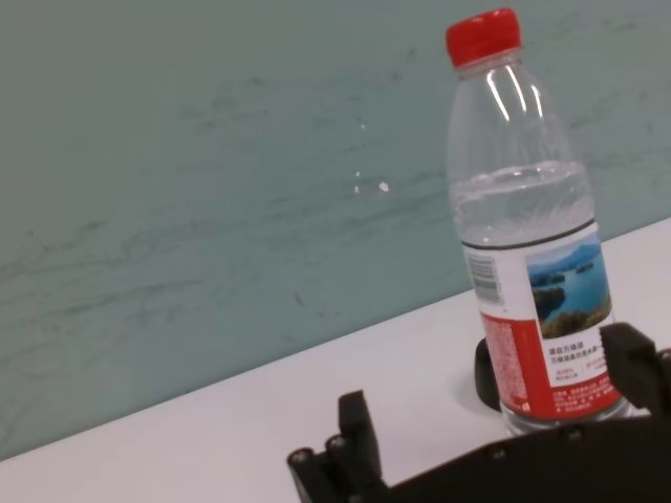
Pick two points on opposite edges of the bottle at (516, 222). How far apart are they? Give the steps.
True span ≈ 6.1 cm
Edge pixels: (460, 235), (593, 205)
Span in pixels = √((593 - 460)² + (235 - 205)²) = 136 px
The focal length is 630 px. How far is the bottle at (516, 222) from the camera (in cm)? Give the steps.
Distance = focal length × true span / span in pixels = 630 × 6.1 / 136 = 28.3 cm
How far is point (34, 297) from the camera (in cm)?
50.5
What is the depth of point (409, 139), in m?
0.579
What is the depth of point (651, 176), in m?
0.667
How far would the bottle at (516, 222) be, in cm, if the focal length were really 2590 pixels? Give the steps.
Distance = focal length × true span / span in pixels = 2590 × 6.1 / 136 = 116.2 cm
